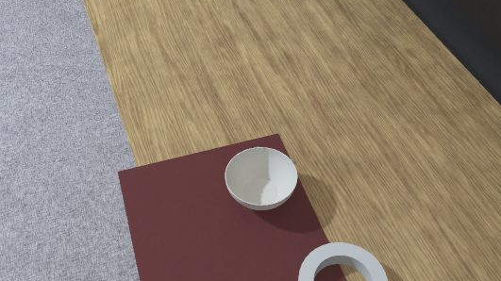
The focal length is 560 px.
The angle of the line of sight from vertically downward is 41°.
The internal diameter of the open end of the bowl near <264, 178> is 4.0 inches.
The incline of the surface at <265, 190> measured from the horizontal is 0°.
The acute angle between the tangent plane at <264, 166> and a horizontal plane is 53°.
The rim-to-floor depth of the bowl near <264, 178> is 1.7 inches.
